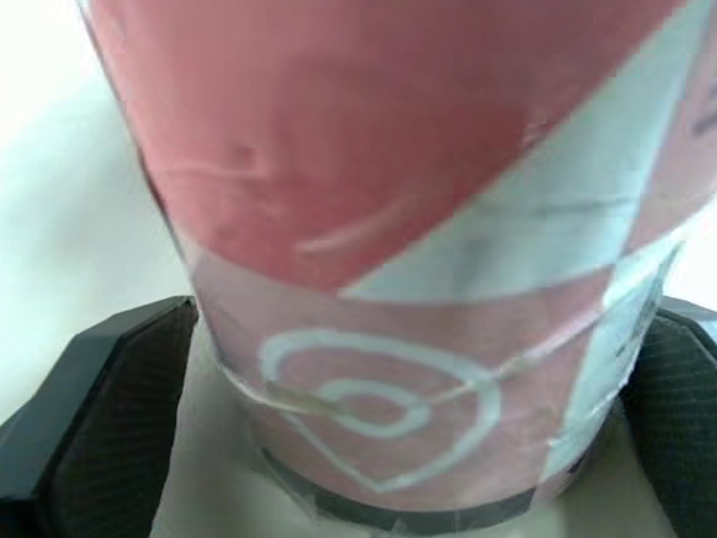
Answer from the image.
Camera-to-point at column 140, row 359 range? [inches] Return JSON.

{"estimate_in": 3.0}

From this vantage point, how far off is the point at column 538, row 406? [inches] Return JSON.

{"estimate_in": 2.5}

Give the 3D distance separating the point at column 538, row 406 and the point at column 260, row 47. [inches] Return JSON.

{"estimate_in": 1.9}

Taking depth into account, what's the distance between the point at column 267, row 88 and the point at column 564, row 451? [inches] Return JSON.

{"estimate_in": 2.4}

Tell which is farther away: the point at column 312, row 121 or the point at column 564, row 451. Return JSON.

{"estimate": "point at column 564, row 451"}

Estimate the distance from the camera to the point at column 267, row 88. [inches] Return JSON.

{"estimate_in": 1.4}

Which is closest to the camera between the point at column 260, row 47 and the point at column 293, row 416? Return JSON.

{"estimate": "point at column 260, row 47"}

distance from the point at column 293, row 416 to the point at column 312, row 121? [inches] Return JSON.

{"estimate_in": 1.5}

